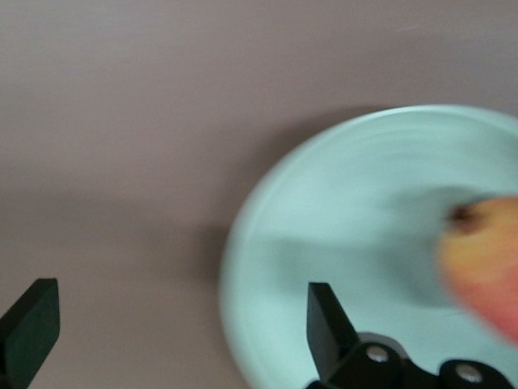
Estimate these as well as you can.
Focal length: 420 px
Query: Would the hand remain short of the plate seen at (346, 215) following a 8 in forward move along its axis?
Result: no
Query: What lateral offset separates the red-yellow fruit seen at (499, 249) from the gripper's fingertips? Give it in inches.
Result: 6.1 to the right
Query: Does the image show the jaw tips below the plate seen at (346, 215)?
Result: yes
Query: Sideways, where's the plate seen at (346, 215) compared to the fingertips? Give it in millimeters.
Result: 93 to the right
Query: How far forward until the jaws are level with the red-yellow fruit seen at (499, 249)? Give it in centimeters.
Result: 4.7
